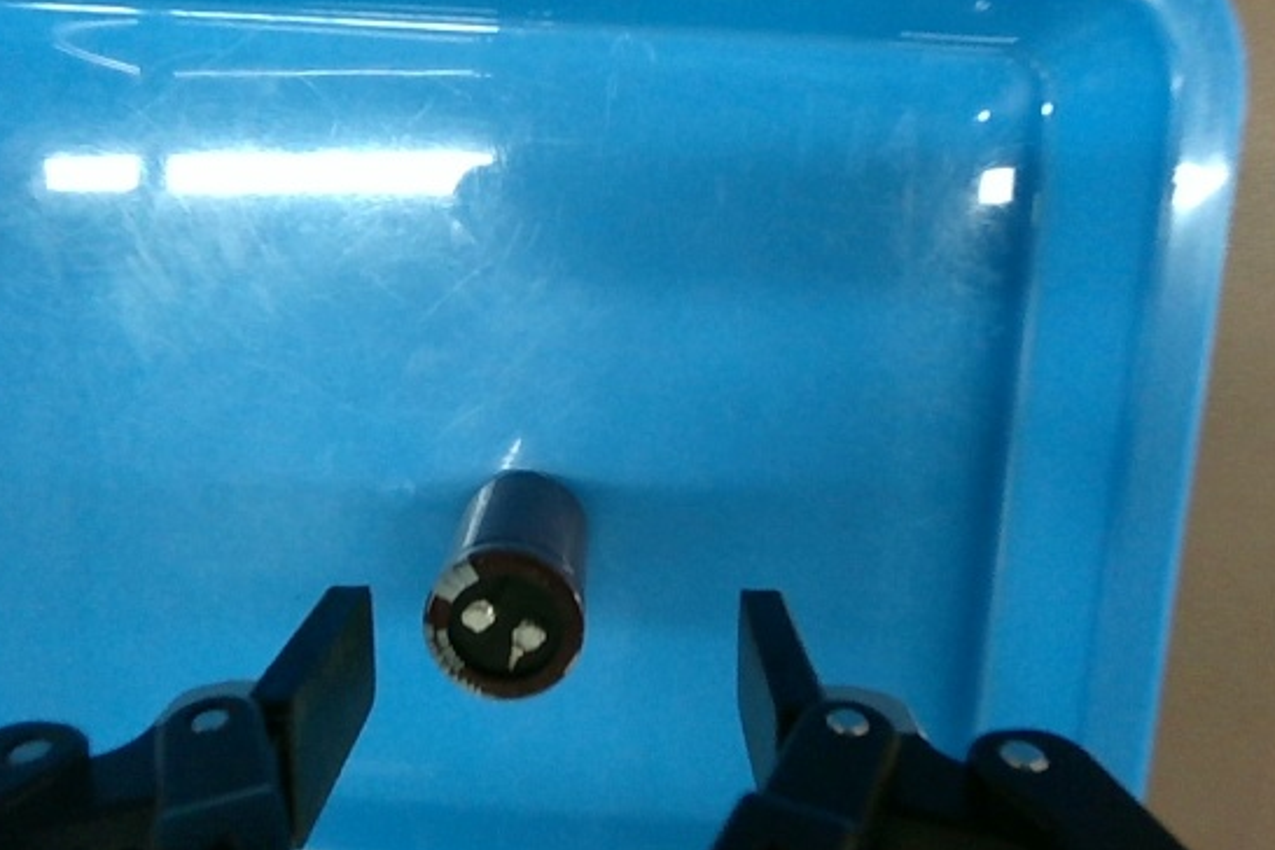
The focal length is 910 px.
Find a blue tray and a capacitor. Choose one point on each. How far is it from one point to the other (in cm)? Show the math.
Blue tray: at (309, 192), depth ≈ 20.2 cm
Capacitor: at (505, 596), depth ≈ 16.5 cm
Offset in the image plane ≈ 9.3 cm
Depth offset = 20.2 − 16.5 = 3.7 cm
Distance = √(offset in the image plane² + depth offset²) = √(9.3² + 3.7²) = 10.0 cm
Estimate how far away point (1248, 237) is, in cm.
20.4
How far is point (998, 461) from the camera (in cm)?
21.1
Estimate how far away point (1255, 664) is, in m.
0.218
